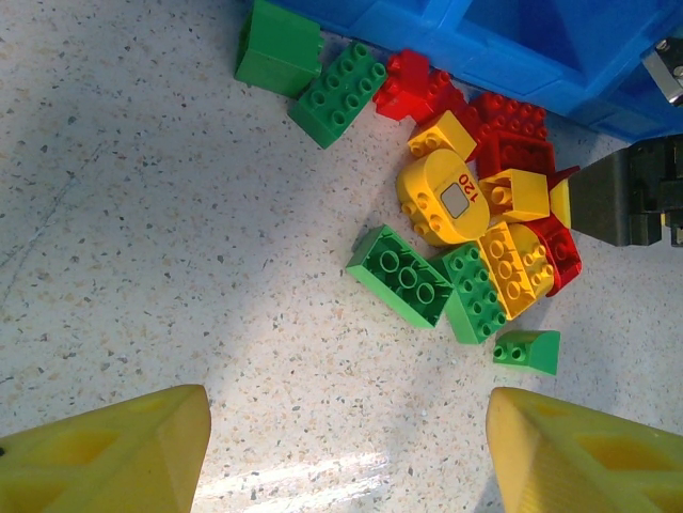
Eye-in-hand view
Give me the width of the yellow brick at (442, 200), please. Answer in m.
~0.049 m
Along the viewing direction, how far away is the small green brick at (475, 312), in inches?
~10.6 in
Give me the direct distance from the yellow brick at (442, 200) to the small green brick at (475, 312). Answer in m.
~0.076 m
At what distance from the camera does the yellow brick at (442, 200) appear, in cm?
~25.7 cm
